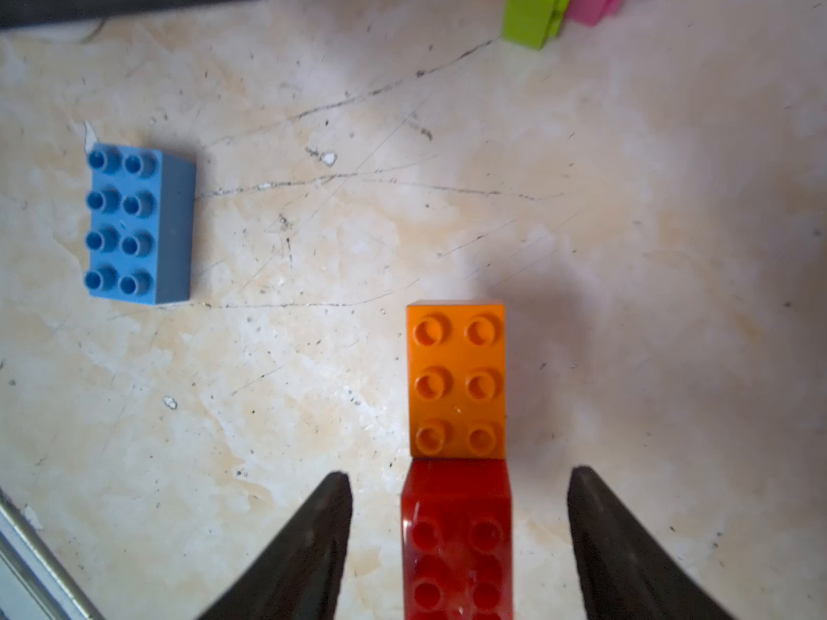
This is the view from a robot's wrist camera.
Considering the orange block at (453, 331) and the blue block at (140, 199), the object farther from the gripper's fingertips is the blue block.
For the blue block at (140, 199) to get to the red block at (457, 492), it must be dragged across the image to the right.
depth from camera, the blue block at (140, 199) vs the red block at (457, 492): farther
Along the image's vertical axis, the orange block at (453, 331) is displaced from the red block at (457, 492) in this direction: up.
